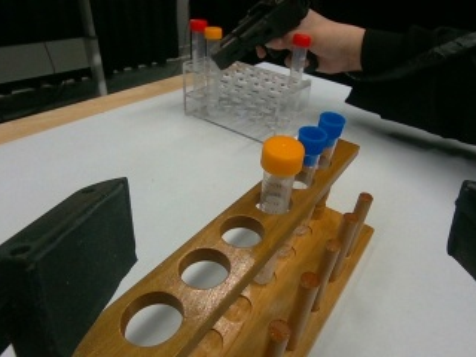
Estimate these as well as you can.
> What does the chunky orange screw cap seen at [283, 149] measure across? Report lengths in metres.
About 0.019m.
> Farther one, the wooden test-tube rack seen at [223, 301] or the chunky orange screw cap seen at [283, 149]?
The chunky orange screw cap.
